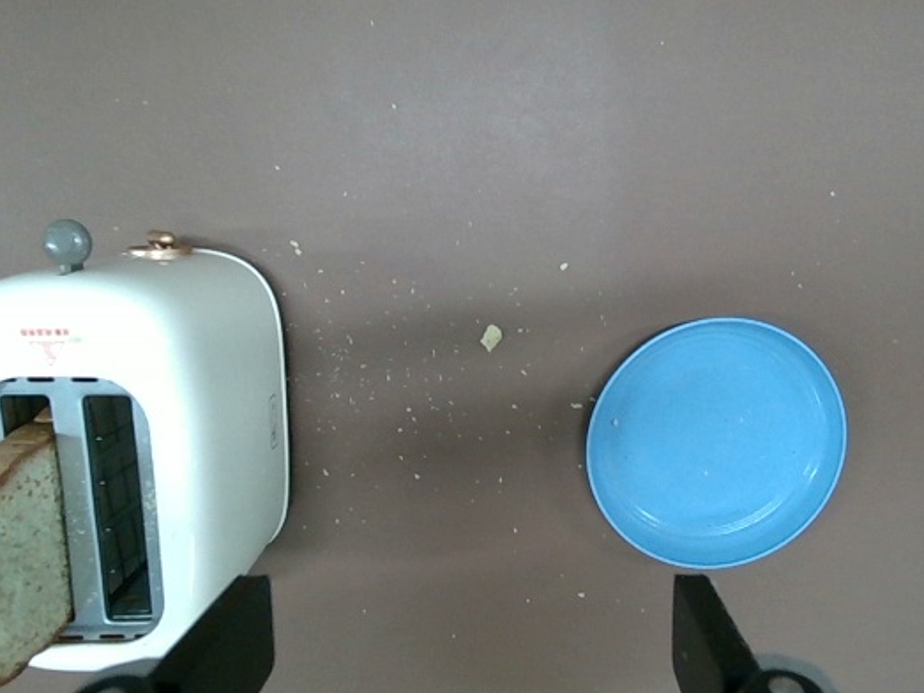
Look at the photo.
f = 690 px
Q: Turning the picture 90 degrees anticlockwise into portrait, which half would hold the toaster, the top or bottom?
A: bottom
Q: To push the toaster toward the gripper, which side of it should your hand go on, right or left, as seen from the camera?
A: left
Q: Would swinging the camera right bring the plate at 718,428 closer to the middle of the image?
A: yes
